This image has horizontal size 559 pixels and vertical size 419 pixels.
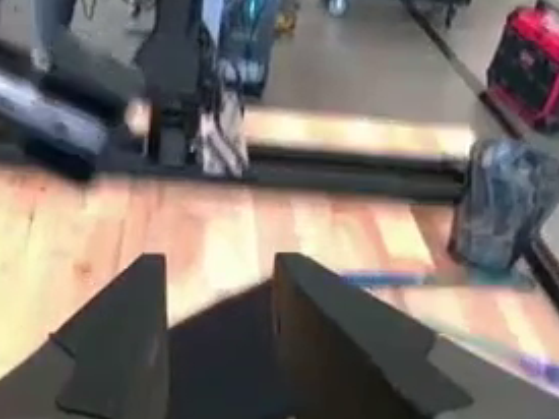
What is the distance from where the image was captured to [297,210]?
0.72 m

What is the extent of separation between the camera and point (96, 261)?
0.60m

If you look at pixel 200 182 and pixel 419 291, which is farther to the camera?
pixel 200 182

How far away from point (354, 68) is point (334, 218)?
8.968 ft

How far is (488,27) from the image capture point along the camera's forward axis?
13.201ft

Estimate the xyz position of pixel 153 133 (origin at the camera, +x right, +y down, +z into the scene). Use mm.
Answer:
(-139, -84, 711)

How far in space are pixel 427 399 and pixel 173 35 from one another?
0.57 m

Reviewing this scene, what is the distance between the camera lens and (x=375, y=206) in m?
0.76

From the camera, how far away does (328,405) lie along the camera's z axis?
0.279ft

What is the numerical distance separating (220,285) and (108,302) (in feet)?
1.72

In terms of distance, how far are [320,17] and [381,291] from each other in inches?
137.34

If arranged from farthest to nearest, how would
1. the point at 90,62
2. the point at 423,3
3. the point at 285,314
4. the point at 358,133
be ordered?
the point at 423,3, the point at 358,133, the point at 90,62, the point at 285,314

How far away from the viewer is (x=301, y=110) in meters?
2.89

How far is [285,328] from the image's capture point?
0.10 meters

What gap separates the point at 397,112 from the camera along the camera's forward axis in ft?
9.86

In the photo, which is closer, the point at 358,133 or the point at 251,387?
the point at 251,387

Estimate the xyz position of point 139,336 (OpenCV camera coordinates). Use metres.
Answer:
(-0.016, 0.015, 0.075)

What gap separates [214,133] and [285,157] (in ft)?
0.29

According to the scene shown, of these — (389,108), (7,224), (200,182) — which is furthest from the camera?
(389,108)

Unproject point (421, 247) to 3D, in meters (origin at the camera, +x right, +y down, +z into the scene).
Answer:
(0.141, 0.037, 0.712)

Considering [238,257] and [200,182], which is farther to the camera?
[200,182]

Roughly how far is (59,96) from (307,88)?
115.59 inches

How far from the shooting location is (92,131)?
0.21 metres
